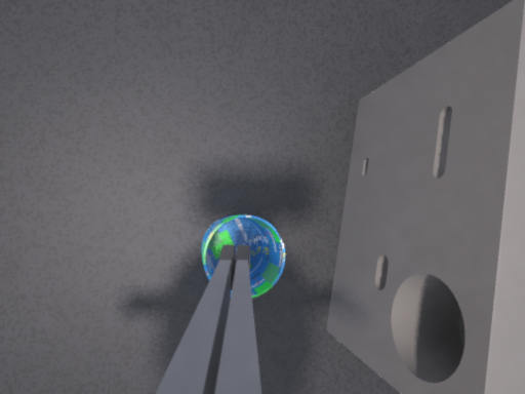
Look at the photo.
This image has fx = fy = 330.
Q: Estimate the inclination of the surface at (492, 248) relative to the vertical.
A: around 0 deg
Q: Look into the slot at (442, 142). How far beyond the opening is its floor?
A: around 0.003 metres
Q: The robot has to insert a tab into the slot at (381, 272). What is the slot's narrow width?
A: around 0.012 metres
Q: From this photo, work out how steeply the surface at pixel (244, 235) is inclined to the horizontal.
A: around 0 deg
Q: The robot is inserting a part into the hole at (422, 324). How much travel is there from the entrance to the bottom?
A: around 0.046 metres
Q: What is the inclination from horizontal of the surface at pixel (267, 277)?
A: around 89 deg
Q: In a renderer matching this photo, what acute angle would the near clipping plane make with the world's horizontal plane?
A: around 13 deg
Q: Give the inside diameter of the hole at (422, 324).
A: around 0.051 metres
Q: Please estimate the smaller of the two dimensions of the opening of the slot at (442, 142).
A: around 0.009 metres
